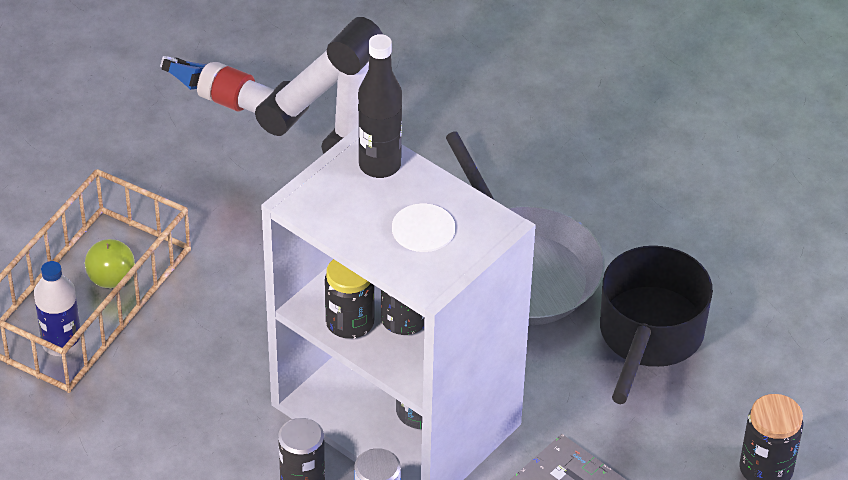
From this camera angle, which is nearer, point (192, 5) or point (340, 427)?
point (340, 427)

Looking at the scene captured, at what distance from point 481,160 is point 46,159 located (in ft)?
2.376

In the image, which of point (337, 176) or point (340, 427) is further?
point (340, 427)

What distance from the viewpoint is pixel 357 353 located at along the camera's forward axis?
345.5 centimetres

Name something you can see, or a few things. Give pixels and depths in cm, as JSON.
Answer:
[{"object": "bottle", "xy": [380, 113], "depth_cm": 330.2}]

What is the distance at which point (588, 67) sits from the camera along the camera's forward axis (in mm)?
4199

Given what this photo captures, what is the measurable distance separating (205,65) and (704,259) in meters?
0.865

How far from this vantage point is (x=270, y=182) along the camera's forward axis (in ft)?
13.123

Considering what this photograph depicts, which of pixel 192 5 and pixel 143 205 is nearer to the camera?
pixel 143 205

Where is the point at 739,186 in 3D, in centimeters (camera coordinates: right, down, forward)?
(52.3, -8.9, 401.0)

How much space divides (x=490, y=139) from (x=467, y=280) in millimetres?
841

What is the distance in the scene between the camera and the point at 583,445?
363.8cm

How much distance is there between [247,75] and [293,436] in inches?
27.46

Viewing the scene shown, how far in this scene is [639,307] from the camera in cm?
382.1

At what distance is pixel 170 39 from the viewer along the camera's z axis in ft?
13.882

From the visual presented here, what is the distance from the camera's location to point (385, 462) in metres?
3.458

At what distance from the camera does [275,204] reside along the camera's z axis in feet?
11.012

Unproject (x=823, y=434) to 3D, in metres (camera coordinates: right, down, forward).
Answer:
(0.604, 0.294, 3.660)
